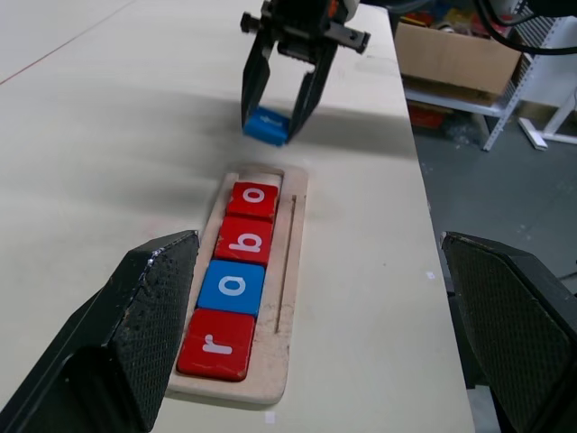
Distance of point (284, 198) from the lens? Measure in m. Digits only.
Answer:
0.257
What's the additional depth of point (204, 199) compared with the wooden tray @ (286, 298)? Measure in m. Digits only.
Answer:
0.053
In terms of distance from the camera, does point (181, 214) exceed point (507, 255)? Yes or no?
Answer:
Yes.
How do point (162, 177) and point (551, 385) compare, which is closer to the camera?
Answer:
point (551, 385)
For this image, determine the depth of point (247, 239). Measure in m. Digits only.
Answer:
0.219
